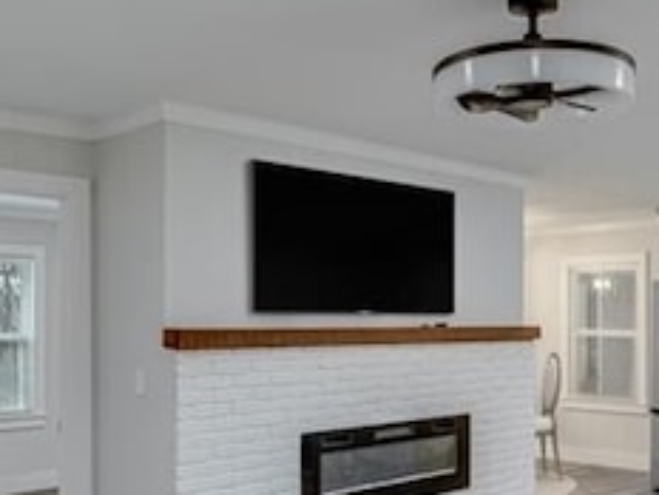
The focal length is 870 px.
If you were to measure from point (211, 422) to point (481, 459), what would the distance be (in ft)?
6.35

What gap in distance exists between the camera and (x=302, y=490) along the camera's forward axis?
4478 mm

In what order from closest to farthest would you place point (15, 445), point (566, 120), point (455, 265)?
point (566, 120)
point (455, 265)
point (15, 445)

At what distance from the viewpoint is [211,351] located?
4195 mm

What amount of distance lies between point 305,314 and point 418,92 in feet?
4.65

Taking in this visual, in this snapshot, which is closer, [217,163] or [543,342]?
[217,163]

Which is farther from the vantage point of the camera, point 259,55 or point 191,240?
point 191,240

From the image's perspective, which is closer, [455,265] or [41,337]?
[455,265]

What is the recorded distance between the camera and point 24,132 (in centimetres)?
459

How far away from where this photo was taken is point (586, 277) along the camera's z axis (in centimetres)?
847

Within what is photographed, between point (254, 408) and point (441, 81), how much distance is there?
86.7 inches

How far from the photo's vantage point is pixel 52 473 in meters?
7.86

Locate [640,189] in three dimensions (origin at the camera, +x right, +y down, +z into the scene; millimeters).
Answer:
(2277, -429, 6154)

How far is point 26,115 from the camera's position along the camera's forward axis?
455cm

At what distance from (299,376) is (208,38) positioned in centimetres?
191

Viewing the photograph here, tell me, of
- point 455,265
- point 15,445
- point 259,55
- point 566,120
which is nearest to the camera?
point 259,55

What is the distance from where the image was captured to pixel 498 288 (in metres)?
5.62

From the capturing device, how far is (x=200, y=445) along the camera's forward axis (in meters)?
4.17

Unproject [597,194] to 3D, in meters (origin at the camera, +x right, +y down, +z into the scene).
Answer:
(2.05, -0.40, 6.47)

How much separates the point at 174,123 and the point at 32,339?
14.4 feet

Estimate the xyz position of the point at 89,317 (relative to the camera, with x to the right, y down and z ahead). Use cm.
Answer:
(-117, 37, 473)

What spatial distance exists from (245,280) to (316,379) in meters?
0.64

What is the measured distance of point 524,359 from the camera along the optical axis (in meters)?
5.61
